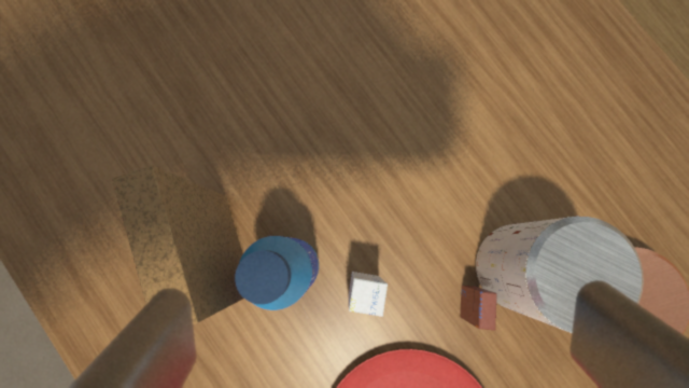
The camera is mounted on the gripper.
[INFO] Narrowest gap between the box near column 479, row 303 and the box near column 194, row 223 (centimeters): 18
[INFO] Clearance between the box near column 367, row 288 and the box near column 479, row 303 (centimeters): 7
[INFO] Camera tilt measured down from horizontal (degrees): 83
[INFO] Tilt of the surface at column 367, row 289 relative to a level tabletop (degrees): 0
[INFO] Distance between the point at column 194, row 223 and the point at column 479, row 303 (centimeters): 21
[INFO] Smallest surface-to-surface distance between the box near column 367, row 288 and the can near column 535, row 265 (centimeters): 8
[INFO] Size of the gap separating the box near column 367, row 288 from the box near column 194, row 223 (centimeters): 8
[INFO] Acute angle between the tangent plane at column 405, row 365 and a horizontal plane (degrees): 21
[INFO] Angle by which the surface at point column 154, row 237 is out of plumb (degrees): 90
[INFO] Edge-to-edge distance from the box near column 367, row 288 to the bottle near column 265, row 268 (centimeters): 3
